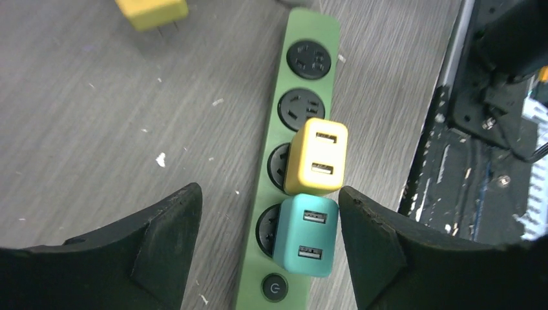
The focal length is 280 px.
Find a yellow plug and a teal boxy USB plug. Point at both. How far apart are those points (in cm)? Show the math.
Yellow plug: pixel (149, 13), depth ≈ 19.5 cm
Teal boxy USB plug: pixel (303, 254), depth ≈ 13.9 cm
Gap in the image plane ≈ 18.1 cm
Depth gap = 19.5 − 13.9 = 5.6 cm
Total distance = √(gap in the image plane² + depth gap²) = √(18.1² + 5.6²) = 18.9 cm
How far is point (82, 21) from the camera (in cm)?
22.8
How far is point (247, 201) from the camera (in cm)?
21.5
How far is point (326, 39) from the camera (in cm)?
22.8
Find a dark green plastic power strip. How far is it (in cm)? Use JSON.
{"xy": [315, 27], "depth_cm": 22.8}
